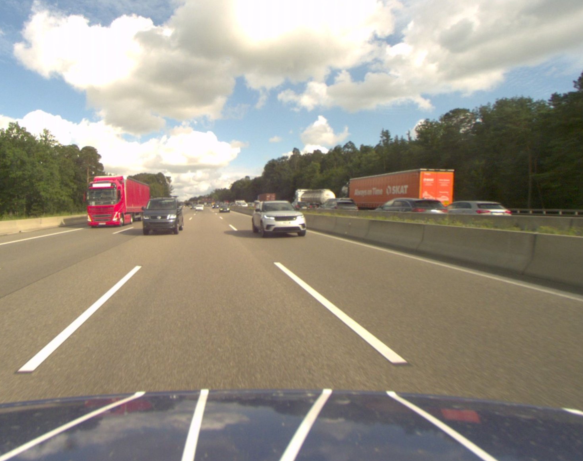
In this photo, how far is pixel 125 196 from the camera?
26941mm

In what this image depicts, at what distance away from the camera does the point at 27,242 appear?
1551 centimetres

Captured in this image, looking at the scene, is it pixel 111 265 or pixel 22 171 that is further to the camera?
pixel 22 171

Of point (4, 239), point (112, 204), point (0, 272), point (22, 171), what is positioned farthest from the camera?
point (22, 171)

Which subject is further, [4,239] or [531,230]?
[4,239]

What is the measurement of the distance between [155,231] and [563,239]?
15464 millimetres

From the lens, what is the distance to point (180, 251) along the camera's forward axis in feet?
40.9

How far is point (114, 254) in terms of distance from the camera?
11.5 meters

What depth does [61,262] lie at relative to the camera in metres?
9.77

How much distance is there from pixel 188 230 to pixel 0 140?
1936 inches

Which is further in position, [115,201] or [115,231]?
[115,201]

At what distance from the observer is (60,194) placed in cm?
5349

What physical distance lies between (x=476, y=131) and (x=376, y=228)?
241 feet

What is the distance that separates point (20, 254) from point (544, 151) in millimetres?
81504

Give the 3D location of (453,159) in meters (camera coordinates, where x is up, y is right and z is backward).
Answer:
(14.59, 30.80, -82.56)

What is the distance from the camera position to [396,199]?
34.1m

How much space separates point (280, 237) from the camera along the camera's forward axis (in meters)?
17.5

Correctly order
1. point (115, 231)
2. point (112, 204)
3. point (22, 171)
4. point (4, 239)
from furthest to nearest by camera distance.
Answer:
1. point (22, 171)
2. point (112, 204)
3. point (115, 231)
4. point (4, 239)

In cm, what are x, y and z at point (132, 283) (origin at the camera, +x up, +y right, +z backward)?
(-117, -347, -733)

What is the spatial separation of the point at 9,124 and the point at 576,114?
8087cm

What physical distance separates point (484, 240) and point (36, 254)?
13689 millimetres

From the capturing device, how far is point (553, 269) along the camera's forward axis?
307 inches

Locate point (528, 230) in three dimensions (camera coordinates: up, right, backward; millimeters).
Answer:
(56, 5232, -10042)
